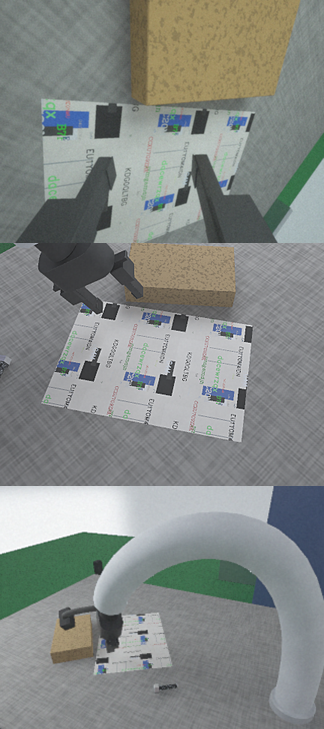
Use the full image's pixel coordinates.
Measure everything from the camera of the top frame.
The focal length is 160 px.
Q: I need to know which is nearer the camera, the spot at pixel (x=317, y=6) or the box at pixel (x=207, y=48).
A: The box at pixel (x=207, y=48)
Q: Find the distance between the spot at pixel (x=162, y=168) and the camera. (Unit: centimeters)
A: 21.4 cm
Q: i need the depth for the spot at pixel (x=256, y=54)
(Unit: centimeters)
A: 17.5 cm
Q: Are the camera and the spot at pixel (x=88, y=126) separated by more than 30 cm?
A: Nope
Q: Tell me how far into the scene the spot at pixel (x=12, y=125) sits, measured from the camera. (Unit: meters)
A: 0.125 m
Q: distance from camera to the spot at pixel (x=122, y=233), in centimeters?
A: 21.7 cm
